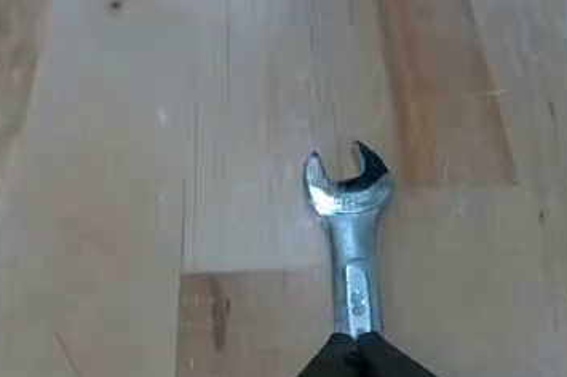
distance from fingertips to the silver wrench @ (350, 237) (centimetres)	3.0
